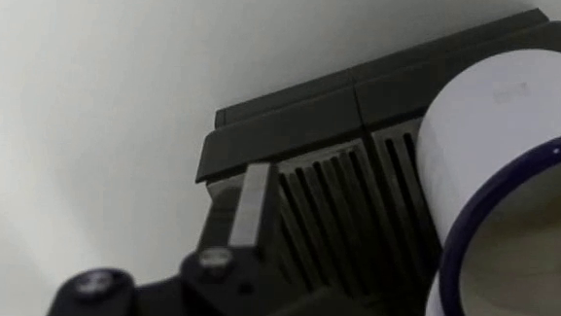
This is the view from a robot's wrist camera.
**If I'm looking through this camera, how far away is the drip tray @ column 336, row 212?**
28.1cm

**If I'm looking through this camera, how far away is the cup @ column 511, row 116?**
20.1cm

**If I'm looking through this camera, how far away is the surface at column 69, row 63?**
32.9cm

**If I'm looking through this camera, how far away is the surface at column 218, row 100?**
33.8cm

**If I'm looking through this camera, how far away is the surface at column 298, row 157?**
26.7cm

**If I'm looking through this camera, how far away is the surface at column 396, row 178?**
27.1cm

